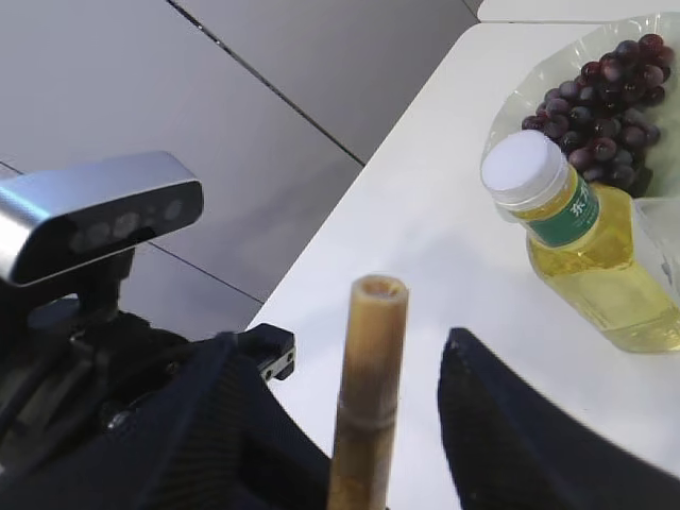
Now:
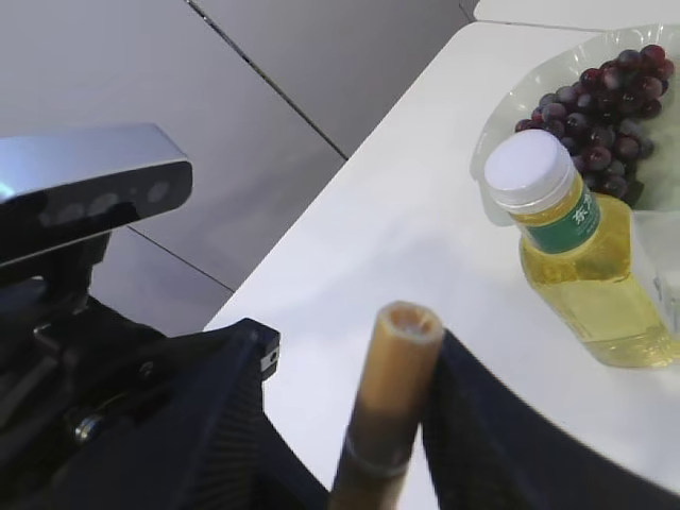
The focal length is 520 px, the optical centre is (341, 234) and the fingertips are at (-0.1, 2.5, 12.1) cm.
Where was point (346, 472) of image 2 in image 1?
[341, 431]
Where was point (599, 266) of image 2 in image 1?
[603, 255]
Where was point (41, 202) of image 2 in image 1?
[71, 223]
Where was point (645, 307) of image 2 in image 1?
[655, 292]
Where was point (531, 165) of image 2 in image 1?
[525, 164]
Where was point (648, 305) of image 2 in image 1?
[657, 290]
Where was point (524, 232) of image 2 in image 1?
[527, 228]
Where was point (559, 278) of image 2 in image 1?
[566, 270]
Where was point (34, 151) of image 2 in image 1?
[62, 180]
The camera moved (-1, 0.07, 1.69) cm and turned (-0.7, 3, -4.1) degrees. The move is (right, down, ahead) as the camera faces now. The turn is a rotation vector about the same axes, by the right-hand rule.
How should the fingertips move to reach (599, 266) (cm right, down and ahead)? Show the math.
Match in image 1: (603, 255)
Lens distortion: small
With the camera's turn undone = (603, 255) rotated by (0.7, -3, 4.1) degrees = (568, 265)
Disparity in x = 568 − 599 = -31 px
Pixels from centre = 568 − 341 = 227 px
Depth = (focal length × move right − pixels from centre × move ahead) / disparity = (520 × (-1) − 227 × 1.69) / (-31) = (-520 − 383.63) / (-31) = -903.63 / (-31) = 29.1 cm
Right of the camera ≈ 14.3 cm
Down from the camera ≈ 1.7 cm
Offset = (right, down, depth) − fingertips = (14.3, 1.7, 29.1) − (-0.1, 2.5, 12.1) = (14.4, -0.8, 17.0) cm
Would the fingertips close on that exact spot? no
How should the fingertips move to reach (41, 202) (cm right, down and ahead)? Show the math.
Match in image 1: (71, 223)
Lens distortion: small
With the camera's turn undone = (71, 223) rotated by (0.7, -3, 4.1) degrees = (37, 195)
Disparity in y = 195 − 202 = -7 px, too small to triangulate
Depth by eye ≈ 13.8 cm
Right of the camera = (x − centre x) × depth / focal length = (41 − 341) × 13.8 / 520 = -8.0 cm
Down from the camera = (y − centre y) × depth / focal length = (202 − 234) × 13.8 / 520 = -0.8 cm
Offset = (right, down, depth) − fingertips = (-8.0, -0.8, 13.8) − (-0.1, 2.5, 12.1) = (-7.9, -3.3, 1.7) cm
Would the fingertips close on that exact spot? no
